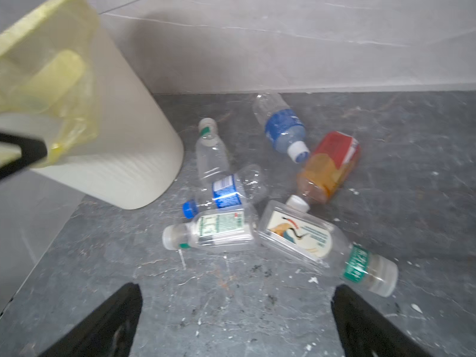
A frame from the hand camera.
To approach the orange-red bottle at <330, 164> from the side away from the green-label bottle at <216, 228>, do I come in from the left or right, in the camera view?
Right
If the robot exchanged the positions of the crushed blue-label bottle at <228, 191> and the orange-red bottle at <330, 164>, would the crushed blue-label bottle at <228, 191> appear on the right or left of the orange-red bottle at <330, 164>?
Right
